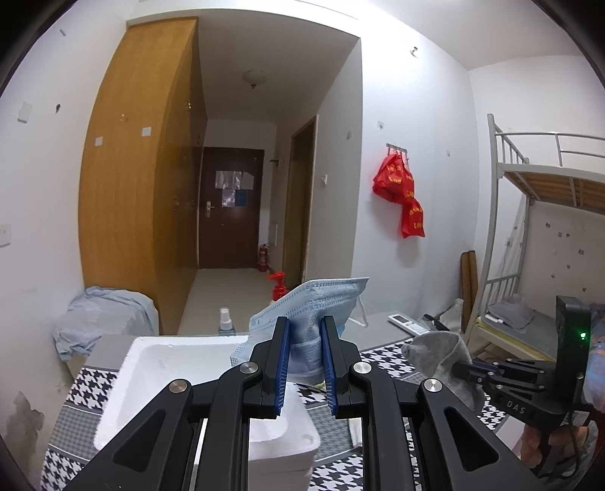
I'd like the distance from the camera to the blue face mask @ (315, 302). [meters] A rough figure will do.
0.11 meters
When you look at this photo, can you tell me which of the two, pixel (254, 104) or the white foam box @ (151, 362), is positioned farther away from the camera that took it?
pixel (254, 104)
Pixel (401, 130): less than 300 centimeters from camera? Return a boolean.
true
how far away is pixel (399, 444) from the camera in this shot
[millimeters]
40 millimeters
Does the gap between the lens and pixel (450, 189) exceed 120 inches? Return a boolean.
false
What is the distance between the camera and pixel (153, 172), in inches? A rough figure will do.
43 inches
